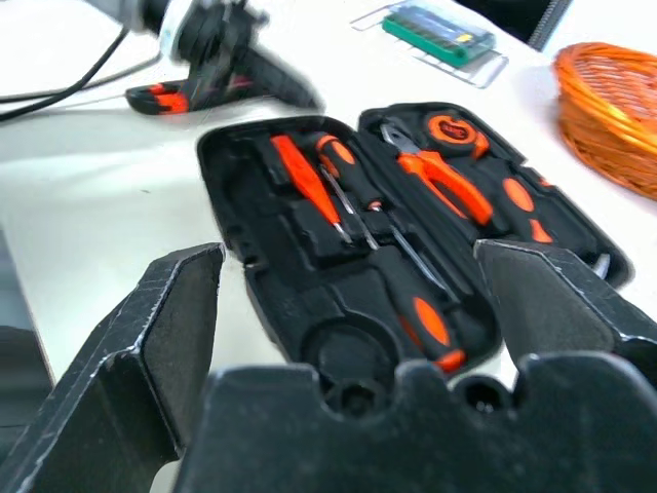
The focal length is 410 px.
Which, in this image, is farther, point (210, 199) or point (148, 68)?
point (148, 68)

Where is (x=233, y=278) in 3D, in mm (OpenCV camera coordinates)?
(-57, 21, 255)

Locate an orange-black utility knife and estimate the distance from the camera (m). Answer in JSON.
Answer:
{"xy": [168, 99], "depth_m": 0.338}

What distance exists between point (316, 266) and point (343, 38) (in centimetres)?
38.8

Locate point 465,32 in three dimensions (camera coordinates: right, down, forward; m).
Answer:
(0.189, -0.287, 0.543)

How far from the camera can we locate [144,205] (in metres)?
0.278

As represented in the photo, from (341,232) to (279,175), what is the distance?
0.066 meters

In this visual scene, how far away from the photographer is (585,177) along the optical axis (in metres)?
0.411

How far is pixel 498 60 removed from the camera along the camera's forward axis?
57.6 centimetres

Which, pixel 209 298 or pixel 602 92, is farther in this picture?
pixel 602 92

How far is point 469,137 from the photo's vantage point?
1.203 feet

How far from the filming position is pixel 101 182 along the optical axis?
11.19 inches

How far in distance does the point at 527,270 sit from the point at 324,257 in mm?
183

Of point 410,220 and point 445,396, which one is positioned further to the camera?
point 410,220

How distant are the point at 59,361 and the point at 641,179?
1.598ft

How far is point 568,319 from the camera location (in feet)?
0.217

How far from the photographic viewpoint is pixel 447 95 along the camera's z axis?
0.473 metres

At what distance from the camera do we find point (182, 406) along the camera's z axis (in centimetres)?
6.6
